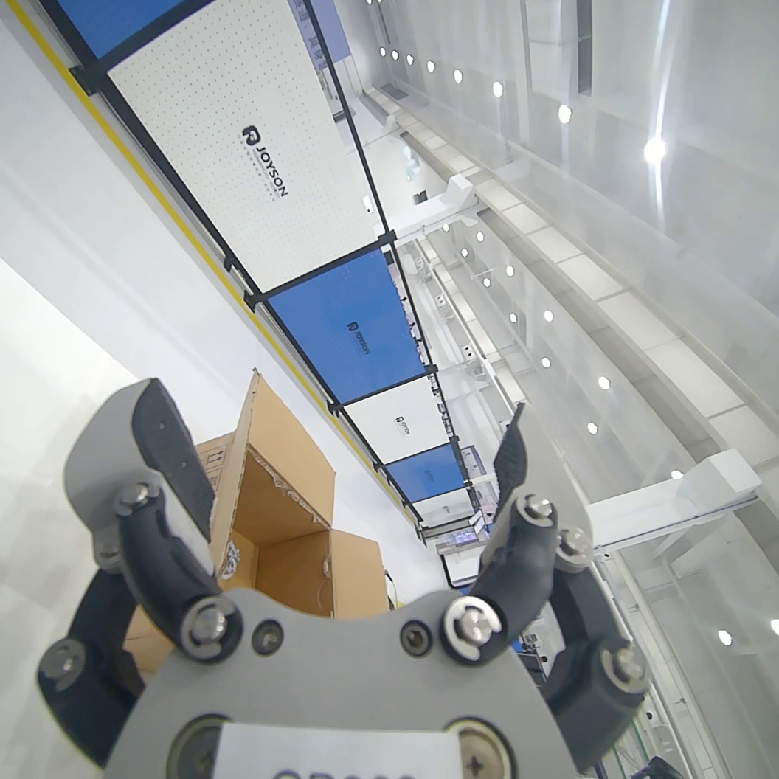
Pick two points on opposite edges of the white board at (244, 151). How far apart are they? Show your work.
Real size ≈ 92.0 cm
Opposite edges: (189, 188), (325, 99)
Size in the image = √((325 − 189)² + (188 − 99)²) = 163 px
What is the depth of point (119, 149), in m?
1.730
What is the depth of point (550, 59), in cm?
446.9
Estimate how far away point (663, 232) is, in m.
4.196
